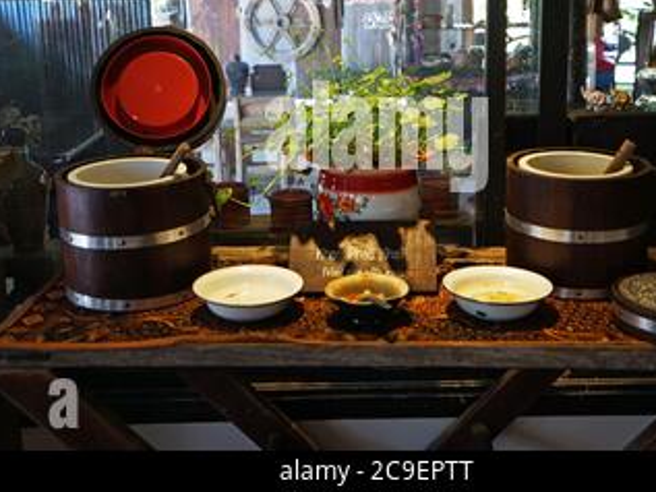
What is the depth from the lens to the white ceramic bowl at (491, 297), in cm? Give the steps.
Opposite edges: (442, 286), (553, 286)
Physical size parallel to the image plane ~ 26.4 cm
Size in pixels = 553 - 442 = 111 px
Focal length ~ 780 px
Distance from the camera = focal length * physical size / size in pixels = 780 * 26.4 / 111 = 185.5 cm
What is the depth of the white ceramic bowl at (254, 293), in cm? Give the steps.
Opposite edges: (191, 288), (303, 288)
Physical size parallel to the image plane ~ 27.1 cm
Size in pixels = 303 - 191 = 112 px
Distance from the camera = focal length * physical size / size in pixels = 780 * 27.1 / 112 = 188.7 cm
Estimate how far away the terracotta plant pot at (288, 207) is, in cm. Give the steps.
Opposite edges: (269, 207), (313, 207)
Physical size parallel to the image plane ~ 13.3 cm
Size in pixels = 313 - 269 = 44 px
Distance from the camera = focal length * physical size / size in pixels = 780 * 13.3 / 44 = 235.8 cm
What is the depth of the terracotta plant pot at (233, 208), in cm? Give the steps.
Opposite edges: (233, 181), (233, 229)
Physical size parallel to the image plane ~ 14.9 cm
Size in pixels = 229 - 181 = 48 px
Distance from the camera = focal length * physical size / size in pixels = 780 * 14.9 / 48 = 242.1 cm
